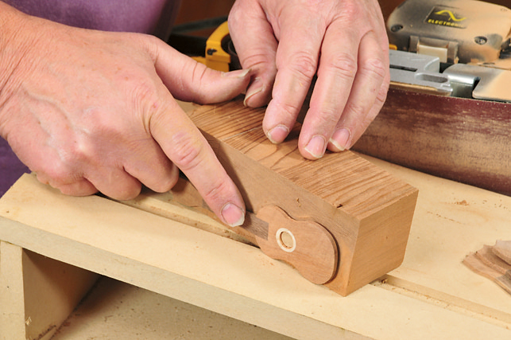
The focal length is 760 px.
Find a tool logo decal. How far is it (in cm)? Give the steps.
Pixel: (446, 17)
Edge pixels: (429, 14), (464, 21)
Apparent size = sqrt((464 - 429)**2 + (21 - 14)**2) = 36 px
Physical size ~ 2.9 cm
Distance = focal length * physical size / apparent size = 760 * 2.9 / 36 = 61.2 cm
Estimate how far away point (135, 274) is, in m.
0.44
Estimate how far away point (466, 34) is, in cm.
60.1
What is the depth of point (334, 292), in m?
0.42
